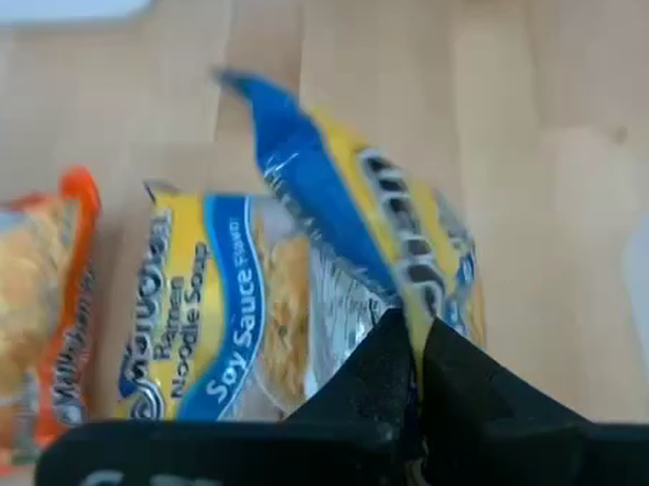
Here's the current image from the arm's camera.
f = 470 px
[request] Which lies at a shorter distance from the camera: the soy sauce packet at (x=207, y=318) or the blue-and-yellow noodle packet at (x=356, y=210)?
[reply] The blue-and-yellow noodle packet
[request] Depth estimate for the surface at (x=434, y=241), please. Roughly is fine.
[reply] ~0.10 m
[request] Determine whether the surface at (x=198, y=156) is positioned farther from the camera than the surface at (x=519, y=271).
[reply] Yes
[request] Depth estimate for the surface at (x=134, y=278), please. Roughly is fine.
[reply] ~0.25 m
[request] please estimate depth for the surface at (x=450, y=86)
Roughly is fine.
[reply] ~0.27 m
